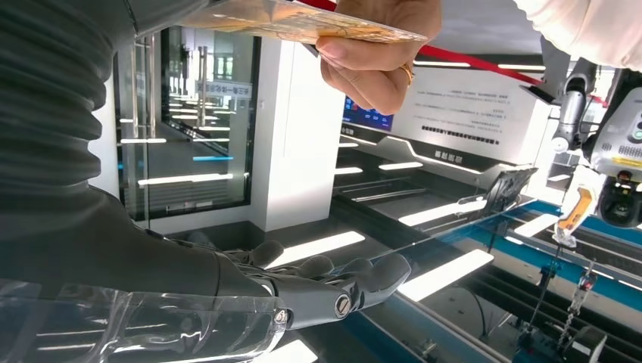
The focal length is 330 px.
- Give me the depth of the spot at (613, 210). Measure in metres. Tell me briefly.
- The depth is 1.54 m.
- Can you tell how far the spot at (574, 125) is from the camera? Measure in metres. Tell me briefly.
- Estimated at 1.54 m.
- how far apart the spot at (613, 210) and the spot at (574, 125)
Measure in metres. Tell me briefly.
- ~0.45 m
